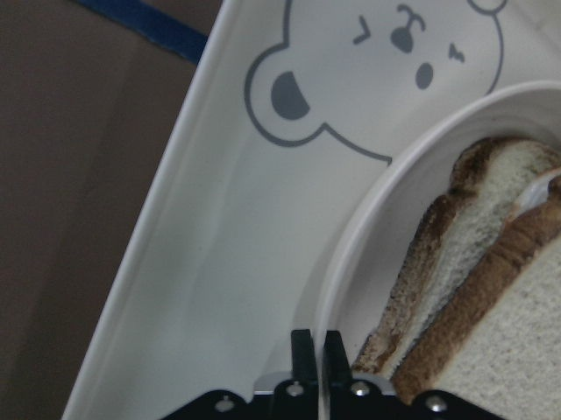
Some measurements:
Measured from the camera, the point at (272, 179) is 6 inches away.
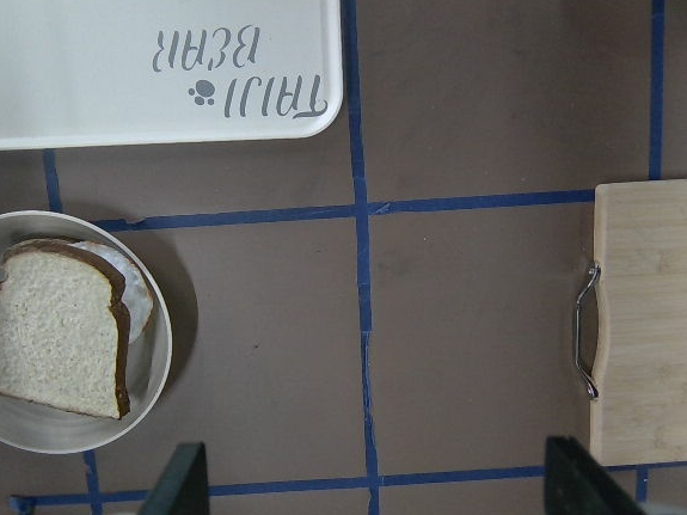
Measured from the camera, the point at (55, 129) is 17 inches away.
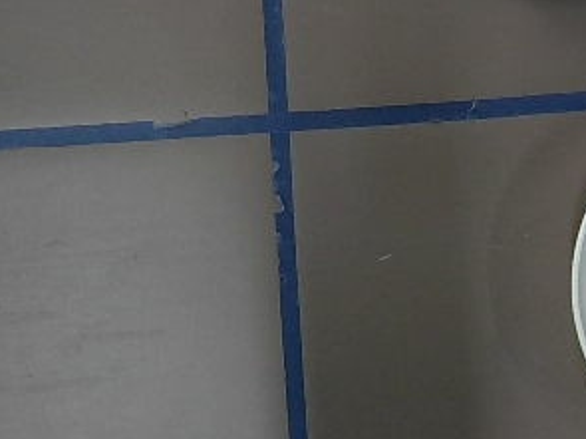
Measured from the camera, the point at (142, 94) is 18 inches away.
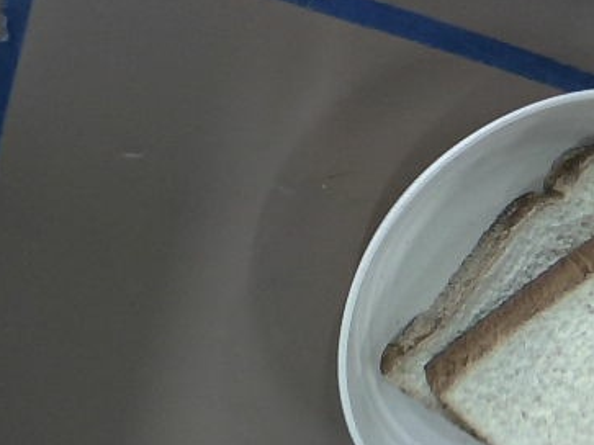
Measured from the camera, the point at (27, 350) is 11 inches away.
